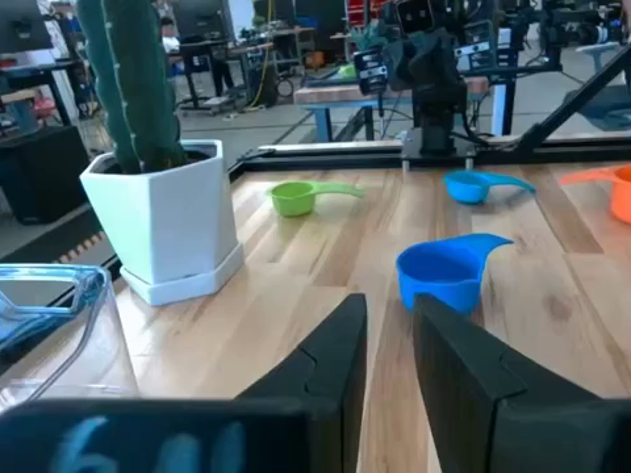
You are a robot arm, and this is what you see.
(1) Pixel (x=331, y=187) is how far from the camera? Report lengths in inches. Number only.
Solution: 24.4
(2) What is the distance between the camera and pixel (x=521, y=229)? Report lengths in inches. Number only.
Solution: 19.5
(3) Please estimate how far pixel (x=429, y=22) lies from pixel (x=218, y=32). Report lengths in inches. Number only.
Solution: 198.9
